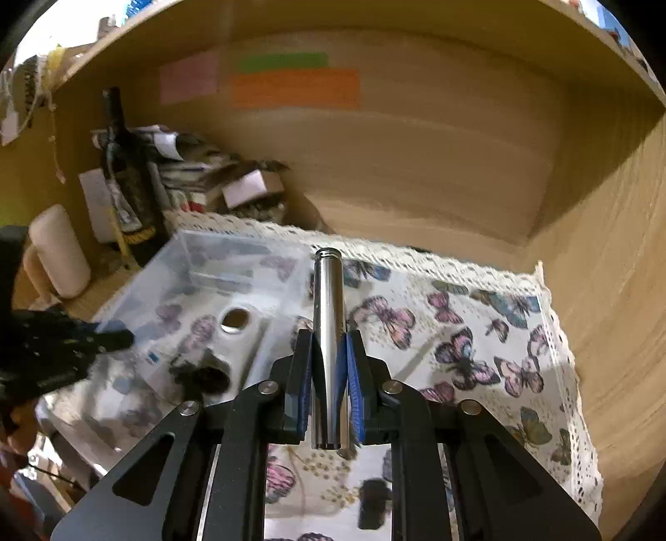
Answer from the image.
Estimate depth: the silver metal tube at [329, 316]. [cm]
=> 12.0 cm
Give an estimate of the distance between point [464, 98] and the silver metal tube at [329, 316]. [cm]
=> 34.2 cm
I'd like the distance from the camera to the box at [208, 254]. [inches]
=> 11.0 in
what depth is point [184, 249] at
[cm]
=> 27.5 cm
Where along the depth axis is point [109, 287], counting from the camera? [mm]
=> 302 mm
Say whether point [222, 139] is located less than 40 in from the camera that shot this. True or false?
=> true
